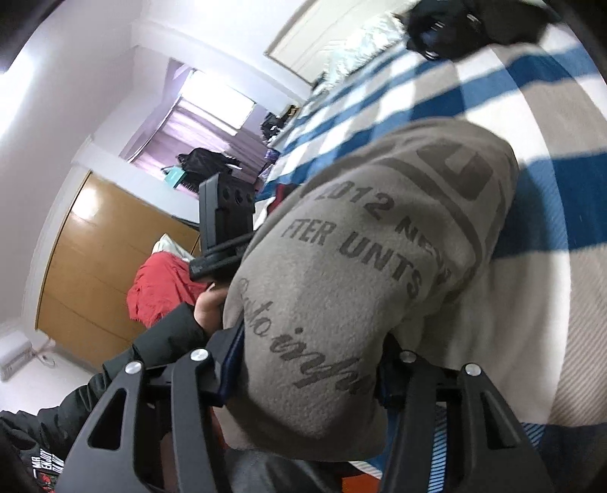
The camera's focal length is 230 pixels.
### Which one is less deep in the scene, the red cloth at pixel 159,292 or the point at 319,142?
the point at 319,142

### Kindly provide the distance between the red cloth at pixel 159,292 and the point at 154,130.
3.19 m

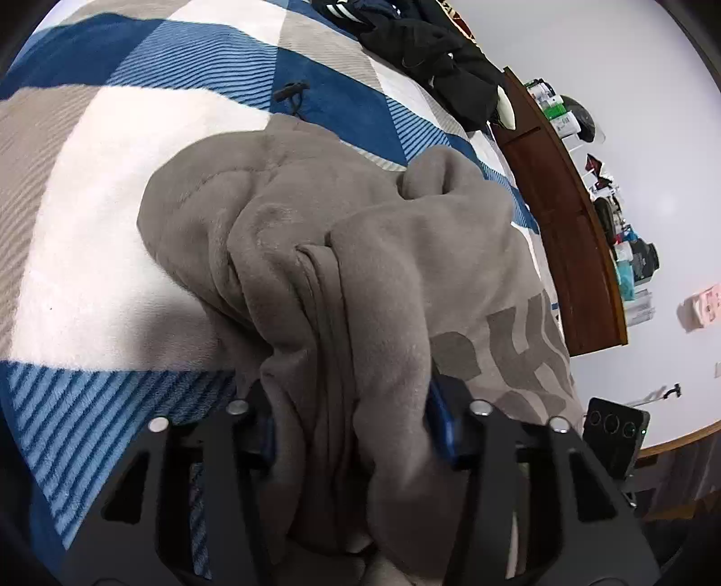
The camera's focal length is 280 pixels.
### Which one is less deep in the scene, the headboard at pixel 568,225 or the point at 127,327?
the point at 127,327

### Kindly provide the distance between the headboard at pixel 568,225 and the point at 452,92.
0.64 m

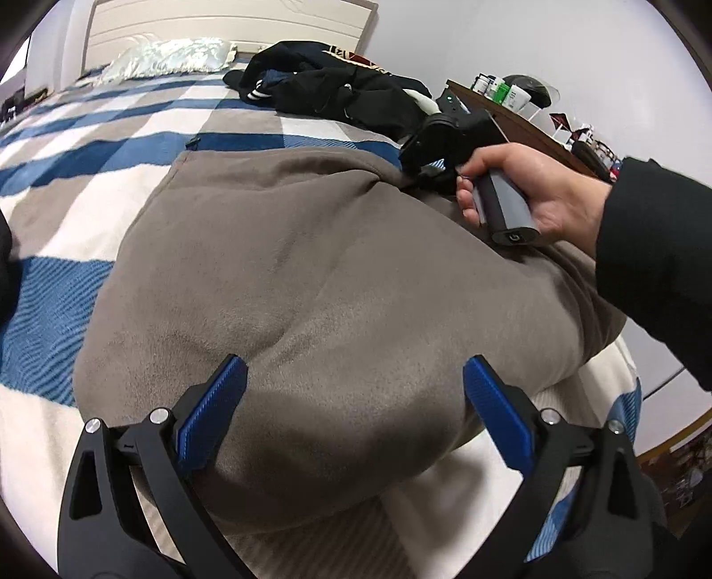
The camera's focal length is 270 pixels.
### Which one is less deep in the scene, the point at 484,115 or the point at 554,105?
the point at 484,115

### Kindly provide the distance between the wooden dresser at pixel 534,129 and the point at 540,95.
0.30 m

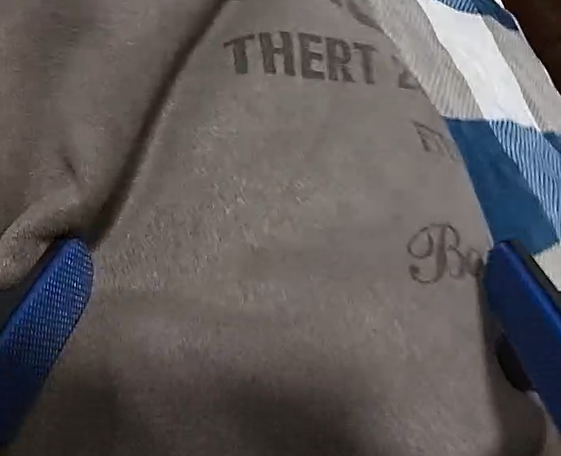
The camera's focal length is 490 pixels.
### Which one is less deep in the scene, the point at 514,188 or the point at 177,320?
the point at 177,320

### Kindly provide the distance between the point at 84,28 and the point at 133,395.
0.09 m

